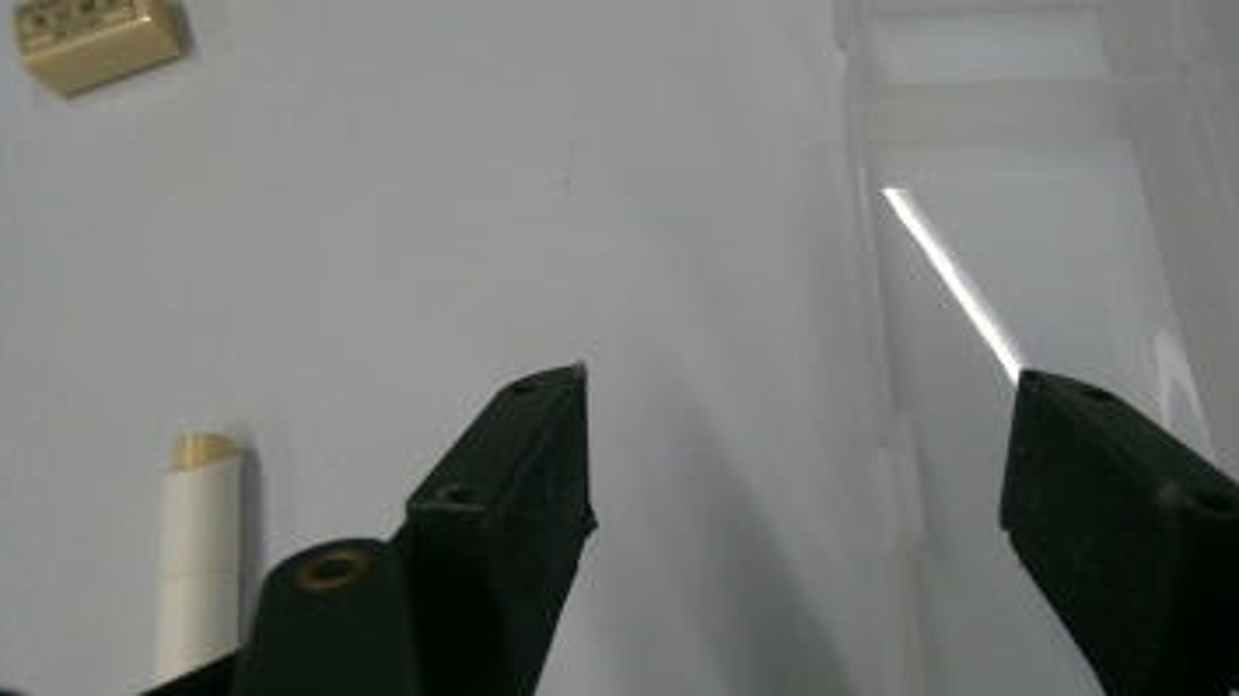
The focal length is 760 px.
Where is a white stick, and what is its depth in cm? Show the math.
Pixel: (197, 575)
Edge pixels: (164, 556), (241, 560)
Apparent size = sqrt((241 - 164)^2 + (560 - 556)^2) = 77 px
Real size ≈ 1.4 cm
Depth = focal length * real size / apparent size = 760 * 1.4 / 77 = 13.8 cm
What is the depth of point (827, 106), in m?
0.188
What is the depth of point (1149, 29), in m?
0.193
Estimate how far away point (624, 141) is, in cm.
18.6
